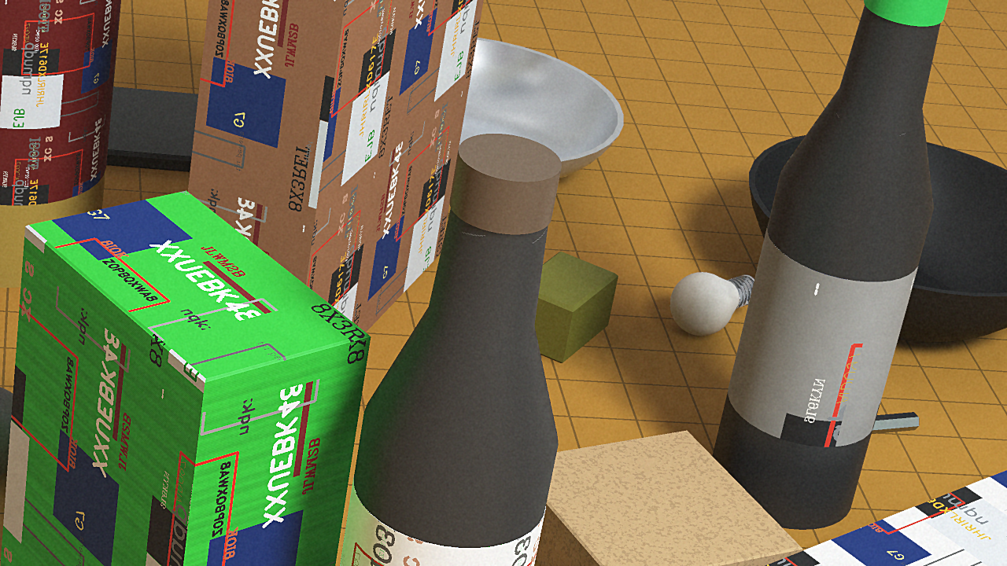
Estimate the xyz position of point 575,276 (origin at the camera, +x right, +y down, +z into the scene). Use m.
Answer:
(0.032, -0.003, 1.068)

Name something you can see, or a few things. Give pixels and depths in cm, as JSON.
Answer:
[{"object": "bottle", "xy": [467, 384], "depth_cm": 70.9}]

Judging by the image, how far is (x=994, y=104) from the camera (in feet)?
4.555

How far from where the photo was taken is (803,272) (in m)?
0.922

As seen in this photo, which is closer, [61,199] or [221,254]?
[221,254]

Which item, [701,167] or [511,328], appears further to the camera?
[701,167]

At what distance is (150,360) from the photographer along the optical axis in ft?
2.412

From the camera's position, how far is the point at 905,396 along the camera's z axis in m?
1.080

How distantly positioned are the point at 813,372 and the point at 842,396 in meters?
0.017

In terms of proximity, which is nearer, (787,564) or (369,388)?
(787,564)

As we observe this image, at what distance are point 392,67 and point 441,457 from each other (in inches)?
11.65

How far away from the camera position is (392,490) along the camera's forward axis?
72.3 centimetres

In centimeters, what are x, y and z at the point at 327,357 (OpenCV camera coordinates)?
(-5.4, 2.3, 74.4)

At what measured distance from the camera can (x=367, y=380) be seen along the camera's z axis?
1019 mm

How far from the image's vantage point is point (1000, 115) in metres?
1.376

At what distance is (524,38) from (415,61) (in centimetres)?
36.8

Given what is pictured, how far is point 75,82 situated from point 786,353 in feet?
1.029

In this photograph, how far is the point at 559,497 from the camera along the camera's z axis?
3.009ft
